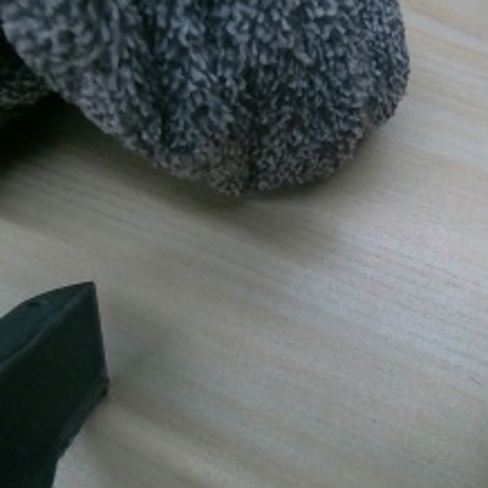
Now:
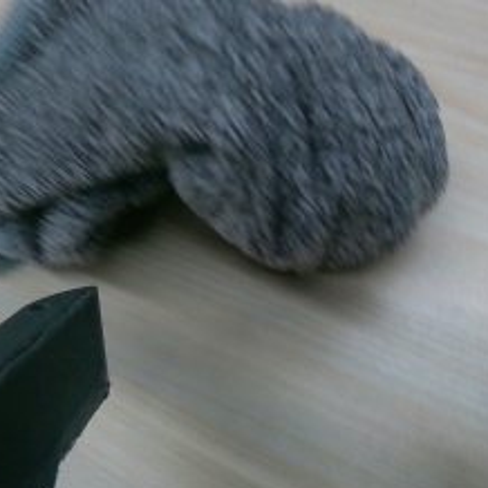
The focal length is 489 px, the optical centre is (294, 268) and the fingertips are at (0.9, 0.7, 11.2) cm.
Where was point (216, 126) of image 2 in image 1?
out of view
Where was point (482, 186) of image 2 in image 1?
[456, 101]
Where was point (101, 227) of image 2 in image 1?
out of view
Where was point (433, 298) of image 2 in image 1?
[392, 227]
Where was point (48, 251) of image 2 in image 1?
out of view
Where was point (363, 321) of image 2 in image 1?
[307, 254]
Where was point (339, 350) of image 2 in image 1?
[276, 289]
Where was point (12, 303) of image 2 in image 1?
out of view
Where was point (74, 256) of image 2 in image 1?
out of view
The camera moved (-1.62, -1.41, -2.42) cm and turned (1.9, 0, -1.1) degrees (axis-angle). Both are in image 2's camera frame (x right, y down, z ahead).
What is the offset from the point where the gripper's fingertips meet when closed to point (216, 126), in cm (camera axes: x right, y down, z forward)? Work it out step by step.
Match in image 1: out of view, so can't triangulate
Depth ≈ 8.8 cm
Right of the camera = (x − centre x) × depth / focal length = (216 − 294) × 8.8 / 489 = -1.4 cm
Down from the camera = (y − centre y) × depth / focal length = (126 − 268) × 8.8 / 489 = -2.6 cm
From the fingertips = (right, down, depth) − fingertips = (-1.4, -2.6, 8.8) − (0.9, 0.7, 11.2) = (-2.3, -3.3, -2.4) cm
Is that point where the fingertips would close? no
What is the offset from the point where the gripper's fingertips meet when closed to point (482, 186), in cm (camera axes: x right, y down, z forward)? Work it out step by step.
Match in image 1: (456, 101)
Lens distortion: small
Without the rotation = (456, 101) rotated by (-1.9, 0, 1.1) degrees = (457, 122)
Shift in y = 122 − 186 = -64 px
Pixels from centre = 122 − 268 = -146 px
Depth = (focal length × move down − pixels from centre × move ahead) / shift = (489 × (-1.41) − (-146) × (-2.42)) / (-64) = (-689.49 − 353.32) / (-64) = -1042.81 / (-64) = 16.3 cm
Right of the camera = (x − centre x) × depth / focal length = (482 − 294) × 16.3 / 489 = 6.3 cm
Down from the camera = (y − centre y) × depth / focal length = (186 − 268) × 16.3 / 489 = -2.7 cm
From the fingertips = (right, down, depth) − fingertips = (6.3, -2.7, 16.3) − (0.9, 0.7, 11.2) = (5.4, -3.4, 5.1) cm
Is that point where the fingertips would close? no
